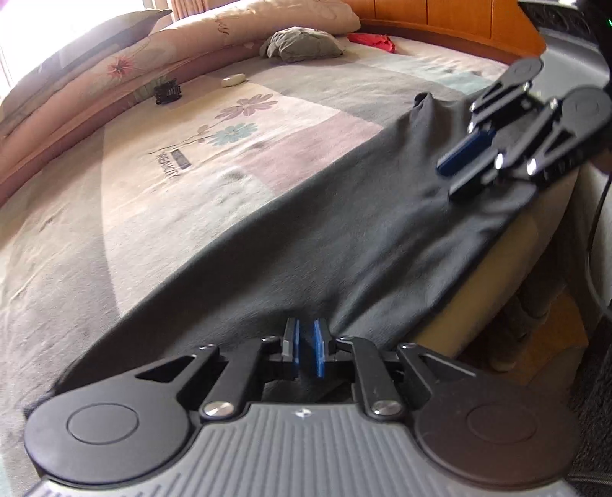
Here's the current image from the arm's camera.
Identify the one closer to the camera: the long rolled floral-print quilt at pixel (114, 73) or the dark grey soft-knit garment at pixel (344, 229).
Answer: The dark grey soft-knit garment
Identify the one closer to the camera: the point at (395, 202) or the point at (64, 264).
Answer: The point at (395, 202)
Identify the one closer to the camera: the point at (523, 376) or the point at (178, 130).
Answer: The point at (178, 130)
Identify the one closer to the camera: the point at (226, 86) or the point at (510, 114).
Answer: The point at (510, 114)
